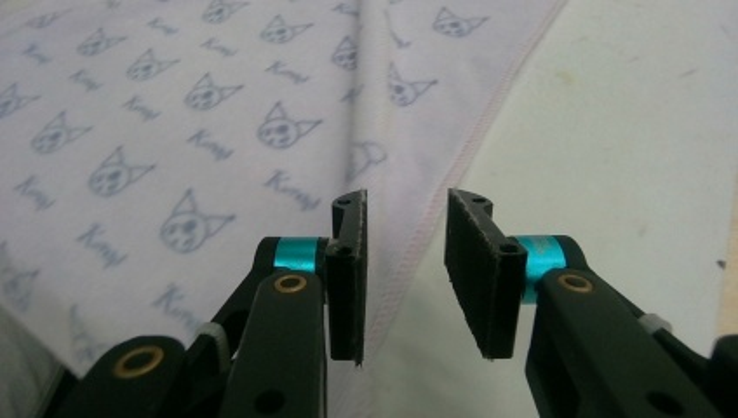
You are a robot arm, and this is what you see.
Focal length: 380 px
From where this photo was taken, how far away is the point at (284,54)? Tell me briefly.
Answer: The camera is 21.3 cm from the point at (284,54).
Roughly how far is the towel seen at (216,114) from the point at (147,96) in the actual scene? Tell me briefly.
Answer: roughly 4.9 cm
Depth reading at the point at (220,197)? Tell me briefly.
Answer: About 16.3 cm.
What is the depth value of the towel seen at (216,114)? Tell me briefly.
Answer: Estimated at 19.2 cm.
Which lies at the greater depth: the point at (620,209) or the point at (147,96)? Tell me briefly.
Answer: The point at (147,96) lies farther out.
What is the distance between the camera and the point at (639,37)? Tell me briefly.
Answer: Somewhere near 19.1 cm.
